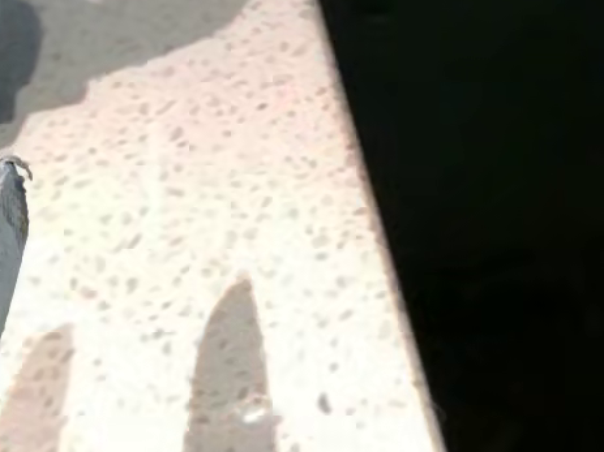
Taking depth into account, the spot at pixel <337, 326> and the spot at pixel <377, 98> are 0.065 meters apart.
The distance from the camera to the spot at pixel <337, 326> comes out to 0.194 meters.
The estimated depth of the spot at pixel <88, 219> from the camera is 0.220 meters.
In the comparison between the spot at pixel <407, 358> and the spot at pixel <377, 98>, the closer to the camera is the spot at pixel <407, 358>.
The z-distance from the camera to the spot at pixel <465, 366> is 0.182 meters.
From the viewpoint of this photo, the spot at pixel <591, 116> is 0.210 meters away.
Relative to the camera, the spot at pixel <545, 3> sits at a depth of 0.232 meters.
Measured point to point, the spot at pixel <88, 219> and the spot at pixel <465, 366> are 0.104 meters apart.
